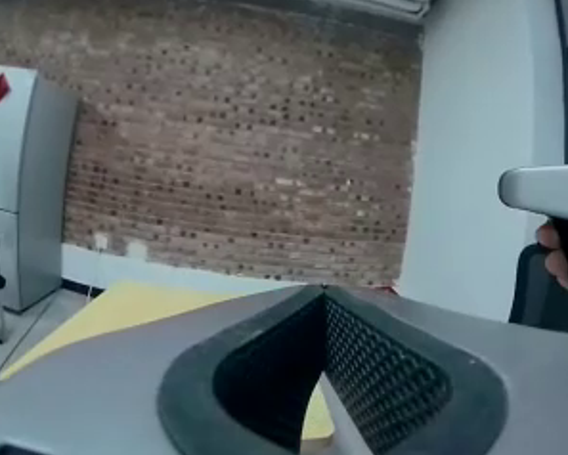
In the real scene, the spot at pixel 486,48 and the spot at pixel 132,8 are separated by 2.46 meters, point to point.
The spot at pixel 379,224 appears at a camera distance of 2.12 meters.
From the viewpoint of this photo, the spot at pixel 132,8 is 1.65 meters away.
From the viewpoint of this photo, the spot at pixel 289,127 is 1.93 meters away.
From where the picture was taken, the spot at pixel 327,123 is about 1.93 meters away.
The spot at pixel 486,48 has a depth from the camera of 1.15 meters.
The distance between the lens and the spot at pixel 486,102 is 1.22 meters.
